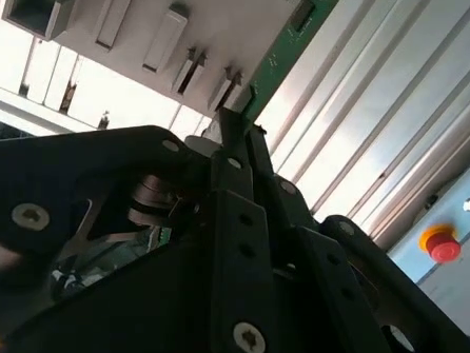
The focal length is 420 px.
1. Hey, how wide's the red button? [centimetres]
about 2.9 cm
